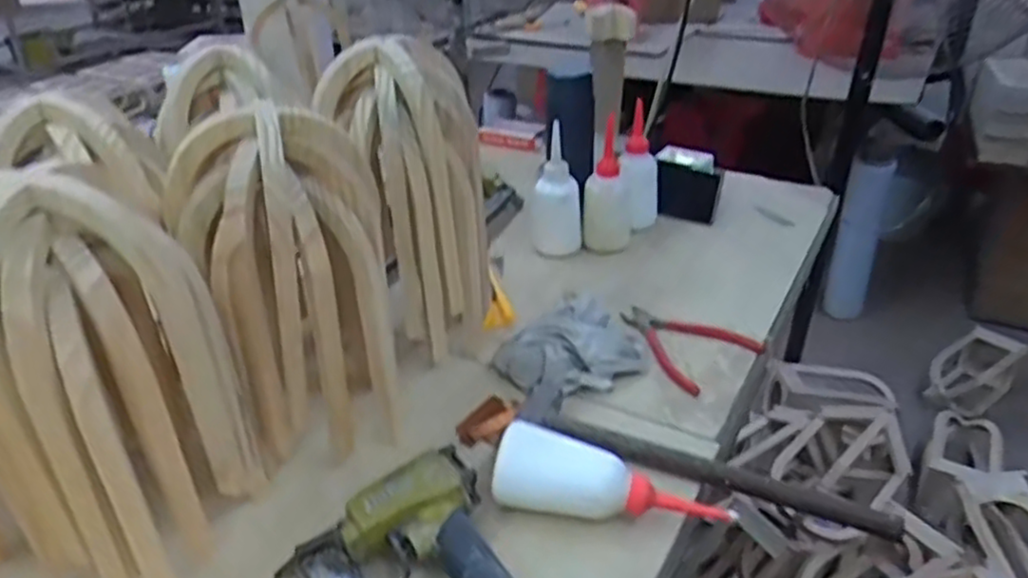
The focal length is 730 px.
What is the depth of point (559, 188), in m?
0.921
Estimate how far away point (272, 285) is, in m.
0.530
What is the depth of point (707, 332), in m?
0.766
